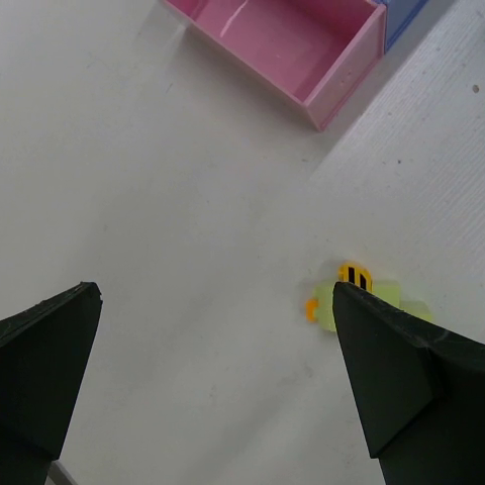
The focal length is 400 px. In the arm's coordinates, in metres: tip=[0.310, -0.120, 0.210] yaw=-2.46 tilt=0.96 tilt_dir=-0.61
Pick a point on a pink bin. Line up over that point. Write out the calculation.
Pink bin: at (313, 50)
Spot straight below the gripper: (308, 269)
Offset right in the image ~ 0.009 m
Offset up in the image ~ 0.178 m
Image right, in the arm's axes = (cos(yaw), sin(yaw)) = (cos(-2.46), sin(-2.46)) = (-0.777, -0.630)
Image up, in the arm's axes = (-sin(yaw), cos(yaw)) = (0.630, -0.777)
Move = offset right * image right + offset up * image up = 0.009 * (-0.777, -0.630) + 0.178 * (0.630, -0.777) = (0.105, -0.144) m
New position = tip + move = (0.310, -0.120) + (0.105, -0.144) = (0.415, -0.264) m
Length of the move = sqrt(0.105**2 + (-0.144)**2) = 0.178 m
Already lined up (within 0.02 m)? 0.178 >= 0.02, so no
